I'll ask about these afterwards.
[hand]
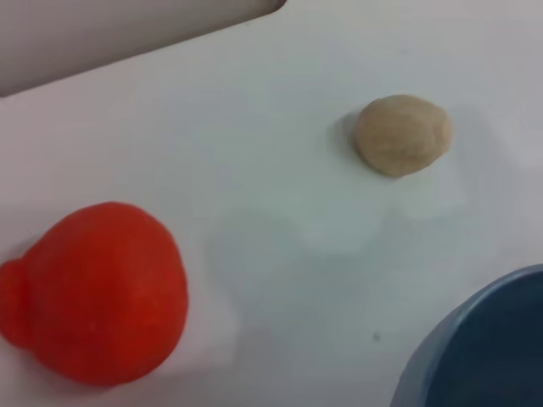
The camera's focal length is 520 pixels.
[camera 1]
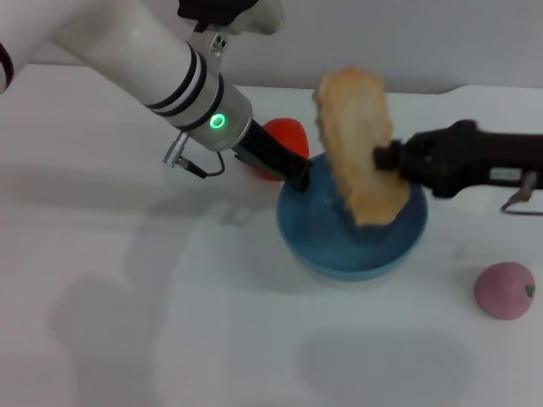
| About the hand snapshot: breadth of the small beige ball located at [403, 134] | 2.5 inches |
